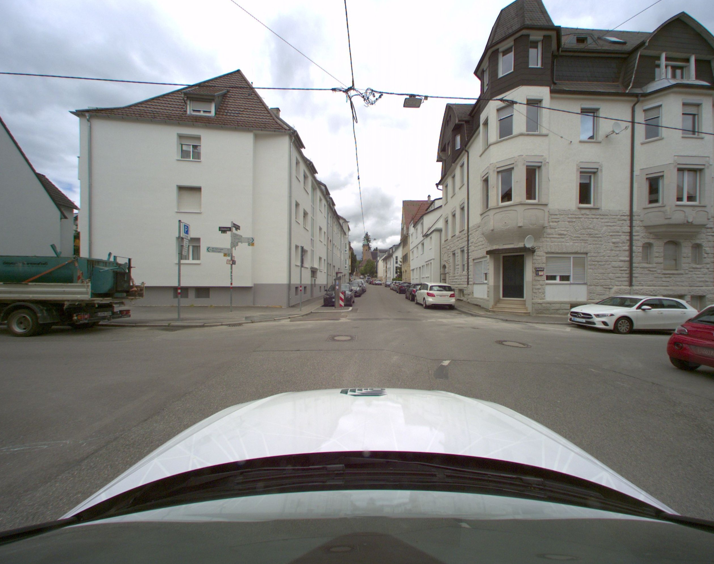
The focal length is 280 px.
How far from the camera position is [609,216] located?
45.8 feet

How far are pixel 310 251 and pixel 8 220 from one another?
19017 millimetres

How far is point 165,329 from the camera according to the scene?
355 inches

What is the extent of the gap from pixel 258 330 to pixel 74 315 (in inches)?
215

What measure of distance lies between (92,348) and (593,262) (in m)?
19.6

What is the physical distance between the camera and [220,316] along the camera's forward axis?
11674mm

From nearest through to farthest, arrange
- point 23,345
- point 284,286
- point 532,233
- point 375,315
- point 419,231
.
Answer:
point 23,345
point 375,315
point 532,233
point 284,286
point 419,231

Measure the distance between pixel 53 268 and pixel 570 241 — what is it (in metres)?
20.2

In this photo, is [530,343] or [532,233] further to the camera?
[532,233]

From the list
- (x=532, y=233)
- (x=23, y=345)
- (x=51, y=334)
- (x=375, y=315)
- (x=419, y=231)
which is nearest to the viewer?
(x=23, y=345)

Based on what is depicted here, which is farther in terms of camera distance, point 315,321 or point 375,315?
point 375,315

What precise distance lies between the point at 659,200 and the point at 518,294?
8.12 m

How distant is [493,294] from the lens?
14.8 meters

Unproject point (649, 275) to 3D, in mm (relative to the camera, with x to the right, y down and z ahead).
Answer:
(15051, -336, 14043)

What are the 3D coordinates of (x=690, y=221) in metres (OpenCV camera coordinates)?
(16.37, -2.94, 13.42)

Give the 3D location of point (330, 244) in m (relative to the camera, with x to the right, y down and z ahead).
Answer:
(-3.15, -4.30, 32.25)

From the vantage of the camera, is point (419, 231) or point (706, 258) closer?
point (706, 258)

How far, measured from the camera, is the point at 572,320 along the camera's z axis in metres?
11.0

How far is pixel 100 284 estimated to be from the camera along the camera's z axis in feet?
27.1

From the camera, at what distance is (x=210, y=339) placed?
732 cm

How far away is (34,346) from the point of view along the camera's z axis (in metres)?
6.32

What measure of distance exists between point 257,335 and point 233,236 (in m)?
9.48

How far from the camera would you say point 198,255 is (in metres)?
15.4
